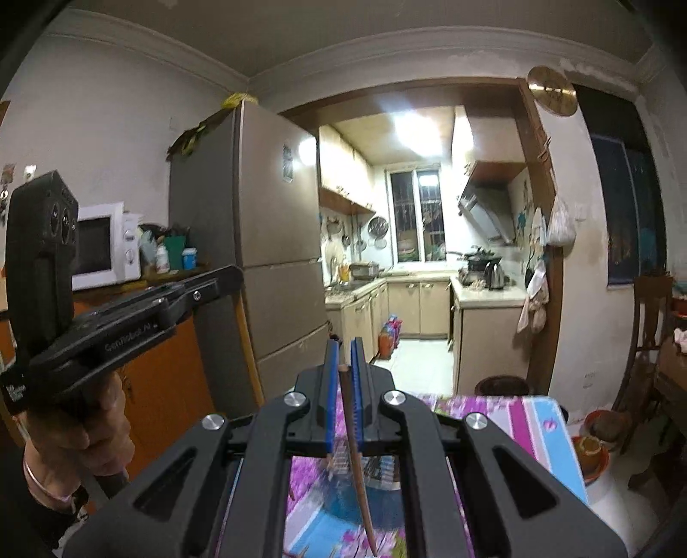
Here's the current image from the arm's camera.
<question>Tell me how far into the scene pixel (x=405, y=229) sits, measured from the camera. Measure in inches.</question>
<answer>Around 140.7 in</answer>
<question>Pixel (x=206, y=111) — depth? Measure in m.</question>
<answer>Around 1.282 m</answer>
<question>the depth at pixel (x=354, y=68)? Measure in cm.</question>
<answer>Around 127.4 cm</answer>
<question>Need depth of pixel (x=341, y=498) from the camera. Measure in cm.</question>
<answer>Around 29.2 cm</answer>
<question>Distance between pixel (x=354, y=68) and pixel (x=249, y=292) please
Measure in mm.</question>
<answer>Around 1517 mm</answer>
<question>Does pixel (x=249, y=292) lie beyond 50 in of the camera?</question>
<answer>No</answer>
